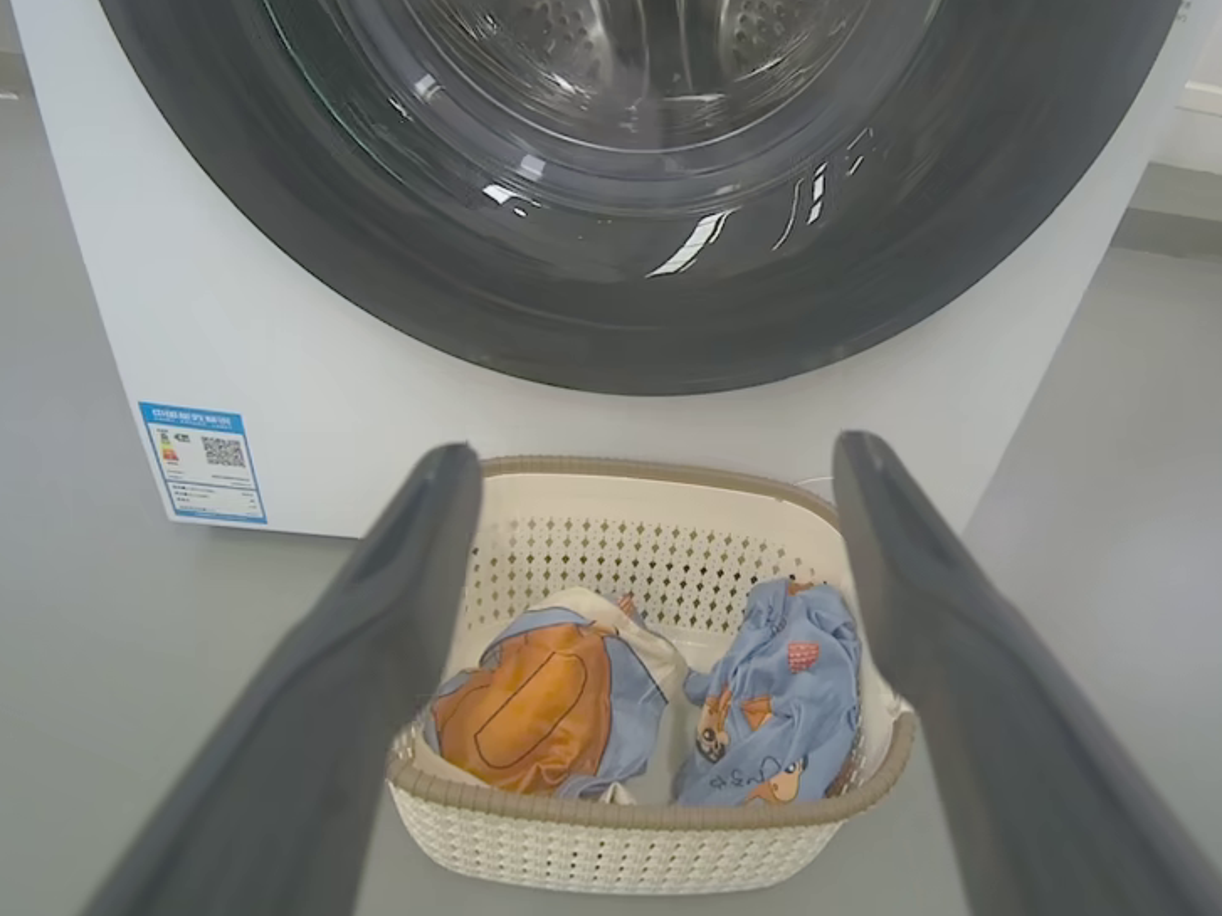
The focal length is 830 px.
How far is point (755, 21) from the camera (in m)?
0.443
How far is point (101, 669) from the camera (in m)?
0.538
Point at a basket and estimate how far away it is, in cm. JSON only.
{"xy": [669, 535], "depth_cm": 58.9}
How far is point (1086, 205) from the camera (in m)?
0.474
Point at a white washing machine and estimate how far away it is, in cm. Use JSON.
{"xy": [609, 56], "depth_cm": 45.8}
